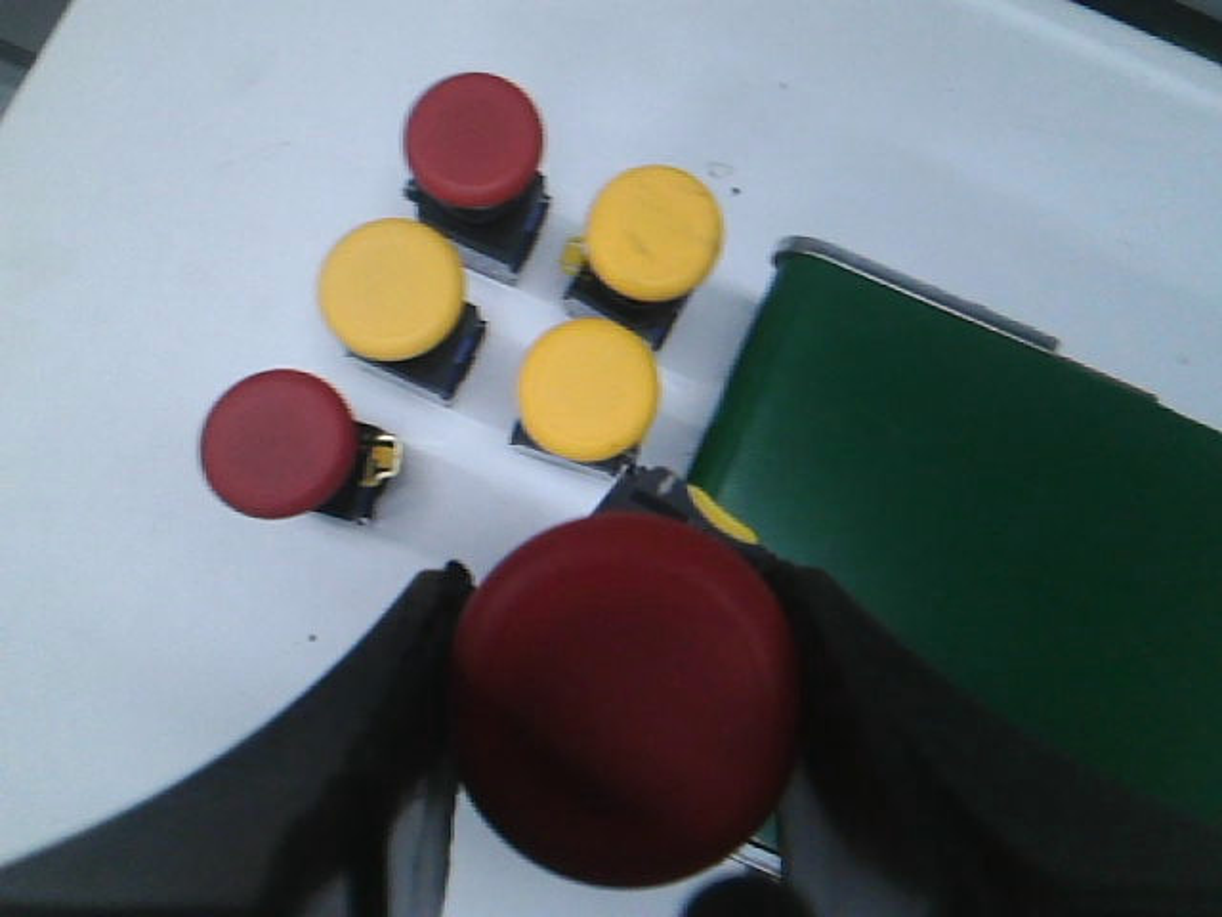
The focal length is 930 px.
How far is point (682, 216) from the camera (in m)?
0.253
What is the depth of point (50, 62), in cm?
32.5
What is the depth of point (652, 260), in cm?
25.1
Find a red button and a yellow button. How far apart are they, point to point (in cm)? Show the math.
Red button: at (472, 134), depth ≈ 25.3 cm
Yellow button: at (392, 285), depth ≈ 24.4 cm
Offset in the image plane ≈ 4.6 cm
Depth offset = 25.3 - 24.4 = 0.9 cm
Straight-line distance = √(offset in the image plane² + depth offset²) = √(4.6² + 0.9²) = 4.7 cm
